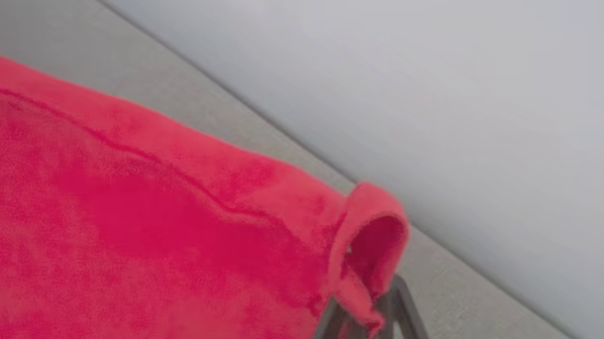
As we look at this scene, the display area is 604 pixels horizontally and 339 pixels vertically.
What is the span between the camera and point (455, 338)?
29.9cm

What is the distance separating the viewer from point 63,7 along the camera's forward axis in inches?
16.72

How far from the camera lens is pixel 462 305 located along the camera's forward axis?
0.31 metres

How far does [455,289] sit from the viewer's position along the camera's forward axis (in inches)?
12.59
